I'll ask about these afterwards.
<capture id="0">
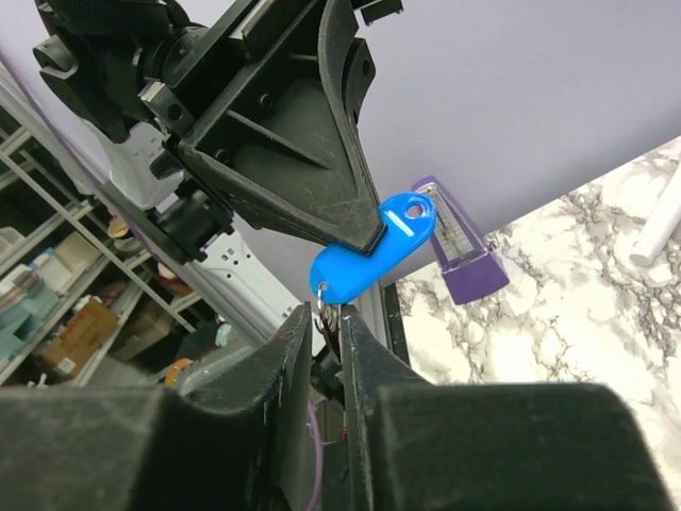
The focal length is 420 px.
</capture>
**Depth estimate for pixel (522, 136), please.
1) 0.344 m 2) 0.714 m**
2) 0.714 m

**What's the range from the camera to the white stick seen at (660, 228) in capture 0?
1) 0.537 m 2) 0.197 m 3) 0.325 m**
1) 0.537 m

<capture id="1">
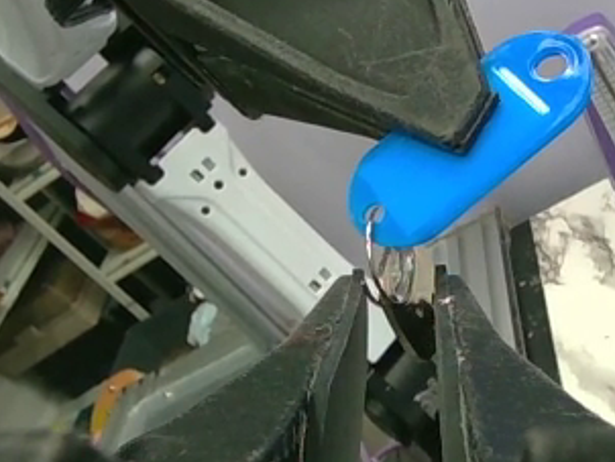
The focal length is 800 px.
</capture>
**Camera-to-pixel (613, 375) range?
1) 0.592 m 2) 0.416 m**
1) 0.592 m

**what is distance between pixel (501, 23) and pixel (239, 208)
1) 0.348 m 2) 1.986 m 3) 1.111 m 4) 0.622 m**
1) 0.348 m

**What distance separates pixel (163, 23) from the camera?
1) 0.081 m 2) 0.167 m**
2) 0.167 m

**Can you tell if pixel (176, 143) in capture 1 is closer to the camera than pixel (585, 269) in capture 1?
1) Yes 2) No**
1) Yes

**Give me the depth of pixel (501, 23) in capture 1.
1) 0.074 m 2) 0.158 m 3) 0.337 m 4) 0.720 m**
4) 0.720 m

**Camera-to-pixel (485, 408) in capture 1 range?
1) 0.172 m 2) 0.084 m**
2) 0.084 m

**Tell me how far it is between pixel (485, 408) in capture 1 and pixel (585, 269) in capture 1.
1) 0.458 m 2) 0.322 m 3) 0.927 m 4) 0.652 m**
4) 0.652 m

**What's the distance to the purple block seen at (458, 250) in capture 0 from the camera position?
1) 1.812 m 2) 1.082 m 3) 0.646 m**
3) 0.646 m

